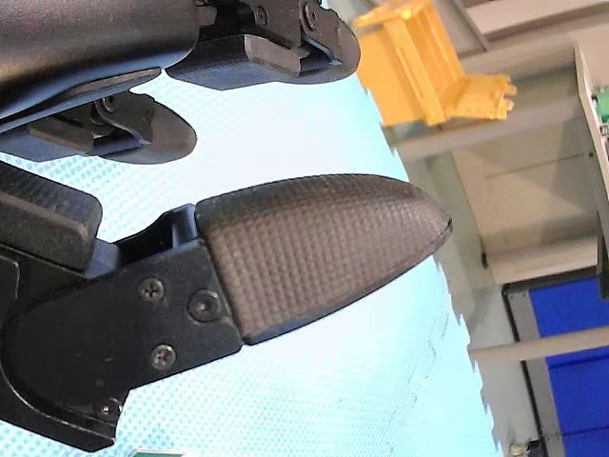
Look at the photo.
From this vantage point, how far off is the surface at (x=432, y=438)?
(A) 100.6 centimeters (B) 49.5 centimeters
(B)

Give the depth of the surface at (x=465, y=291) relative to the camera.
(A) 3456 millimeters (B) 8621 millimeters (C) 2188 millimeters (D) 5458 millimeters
(C)

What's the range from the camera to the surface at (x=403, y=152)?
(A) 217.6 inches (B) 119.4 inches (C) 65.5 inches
(C)

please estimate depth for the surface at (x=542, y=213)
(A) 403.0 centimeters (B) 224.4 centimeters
(B)

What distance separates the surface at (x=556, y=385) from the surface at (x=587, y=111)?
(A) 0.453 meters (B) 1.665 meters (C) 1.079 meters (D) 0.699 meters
(B)

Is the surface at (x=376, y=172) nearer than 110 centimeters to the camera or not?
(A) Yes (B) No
(A)

